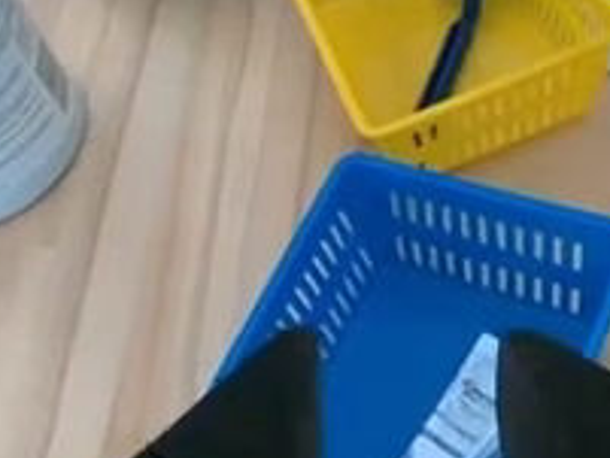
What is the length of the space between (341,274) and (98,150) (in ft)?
0.535

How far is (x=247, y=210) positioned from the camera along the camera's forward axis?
0.439 m

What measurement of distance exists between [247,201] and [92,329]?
87mm

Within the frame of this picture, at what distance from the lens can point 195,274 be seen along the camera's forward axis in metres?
0.426

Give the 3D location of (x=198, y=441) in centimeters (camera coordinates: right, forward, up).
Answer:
(-0.8, 7.8, -1.7)

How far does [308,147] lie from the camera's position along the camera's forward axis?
0.450 meters

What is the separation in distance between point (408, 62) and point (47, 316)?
20.1 centimetres

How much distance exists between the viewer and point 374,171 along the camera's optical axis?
363 mm

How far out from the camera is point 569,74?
1.242ft

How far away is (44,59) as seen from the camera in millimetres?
449

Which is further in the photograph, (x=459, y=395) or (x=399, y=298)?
(x=399, y=298)

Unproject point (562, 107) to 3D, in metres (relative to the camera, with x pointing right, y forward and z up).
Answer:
(0.106, 0.401, 0.050)

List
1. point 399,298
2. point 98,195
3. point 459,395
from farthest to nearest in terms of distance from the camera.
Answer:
point 98,195 → point 399,298 → point 459,395

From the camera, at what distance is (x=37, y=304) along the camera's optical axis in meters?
0.437

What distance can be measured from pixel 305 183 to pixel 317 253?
0.084 meters

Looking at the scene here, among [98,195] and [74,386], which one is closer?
[74,386]

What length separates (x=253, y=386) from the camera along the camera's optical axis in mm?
89

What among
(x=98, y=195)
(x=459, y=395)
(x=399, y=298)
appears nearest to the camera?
(x=459, y=395)

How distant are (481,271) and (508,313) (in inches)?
0.78

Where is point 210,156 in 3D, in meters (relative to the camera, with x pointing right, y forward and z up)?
(-0.044, 0.461, 0.034)

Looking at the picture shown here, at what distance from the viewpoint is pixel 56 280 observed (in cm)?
44.2

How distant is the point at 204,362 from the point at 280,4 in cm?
20.2
